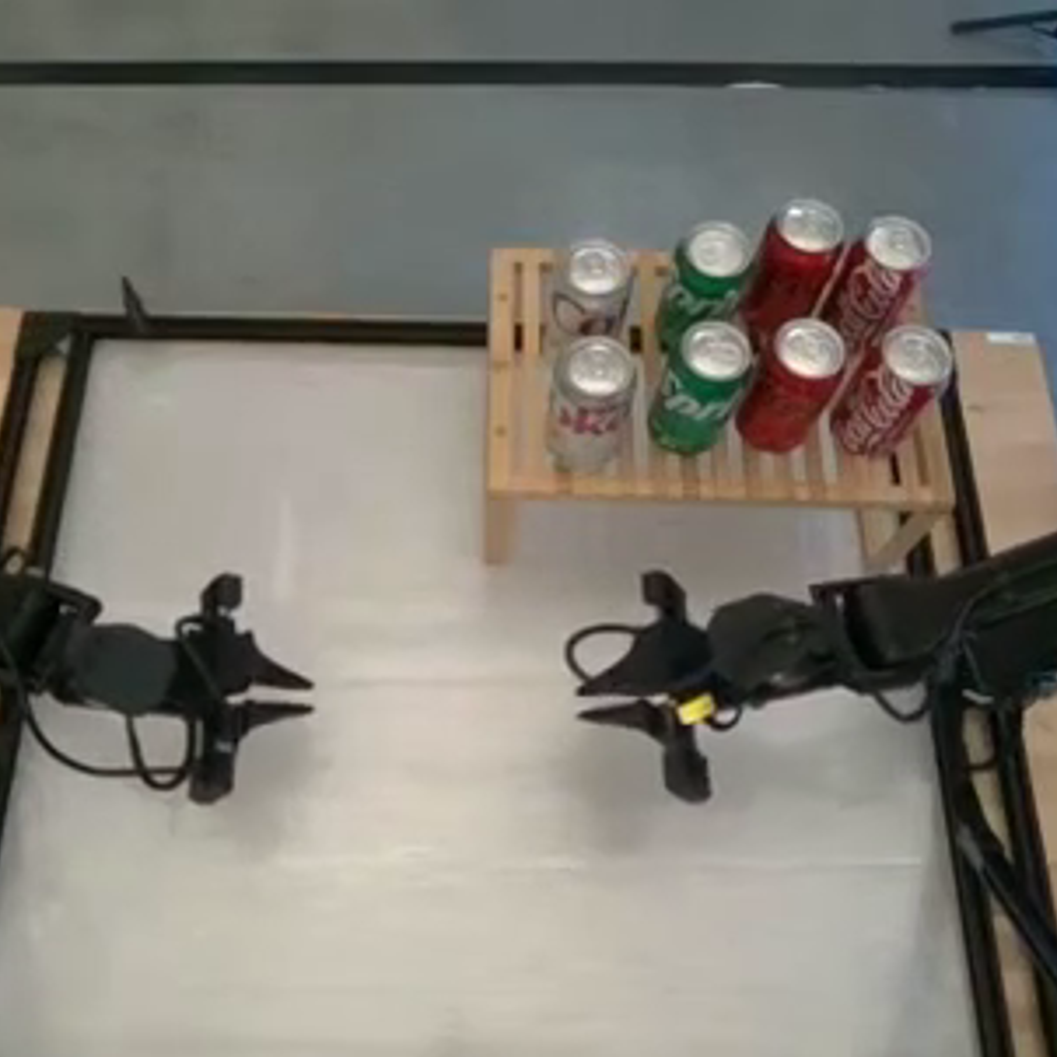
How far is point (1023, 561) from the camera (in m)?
0.74
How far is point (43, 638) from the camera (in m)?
0.83
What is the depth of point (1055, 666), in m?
0.90
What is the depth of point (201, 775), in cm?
85.8
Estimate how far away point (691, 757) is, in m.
0.83
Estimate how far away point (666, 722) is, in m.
0.87
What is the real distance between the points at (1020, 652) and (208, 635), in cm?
64.2
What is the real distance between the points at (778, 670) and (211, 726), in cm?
44.0
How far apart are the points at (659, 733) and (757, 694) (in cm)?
8.1
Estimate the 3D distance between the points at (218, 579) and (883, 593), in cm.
51.9
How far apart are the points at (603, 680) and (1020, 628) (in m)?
0.34
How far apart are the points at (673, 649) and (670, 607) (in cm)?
8.1
